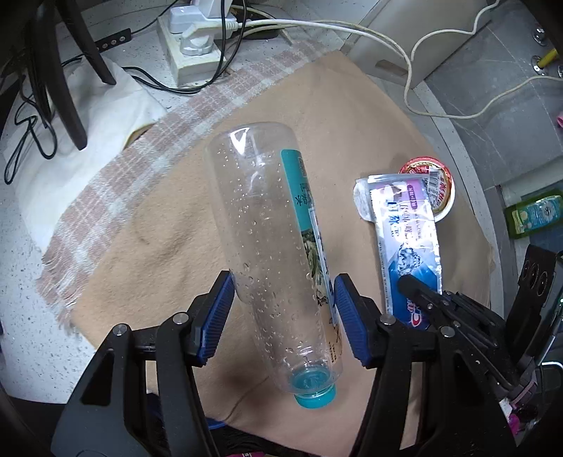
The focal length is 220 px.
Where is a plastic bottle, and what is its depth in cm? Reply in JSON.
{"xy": [260, 194], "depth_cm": 9.0}
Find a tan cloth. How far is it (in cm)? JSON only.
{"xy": [167, 257], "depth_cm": 12.9}
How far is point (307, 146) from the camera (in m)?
0.20
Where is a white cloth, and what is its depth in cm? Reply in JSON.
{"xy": [135, 108], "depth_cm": 14.8}
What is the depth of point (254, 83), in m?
0.20
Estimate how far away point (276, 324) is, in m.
0.09
